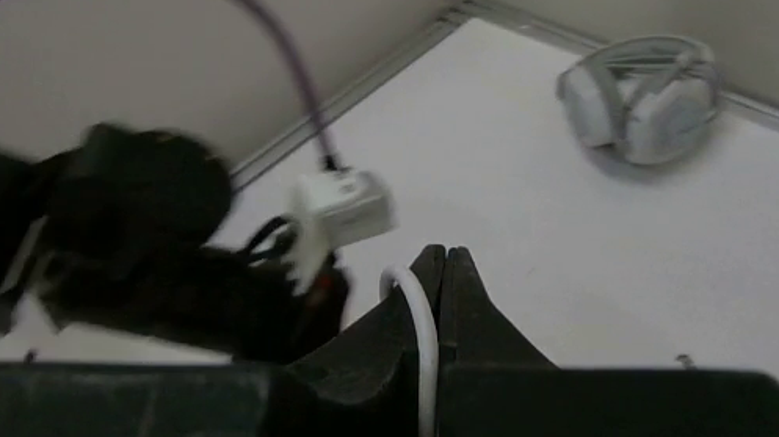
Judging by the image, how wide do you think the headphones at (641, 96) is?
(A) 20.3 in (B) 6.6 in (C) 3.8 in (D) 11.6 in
(B) 6.6 in
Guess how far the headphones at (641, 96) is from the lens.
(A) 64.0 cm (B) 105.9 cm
(A) 64.0 cm
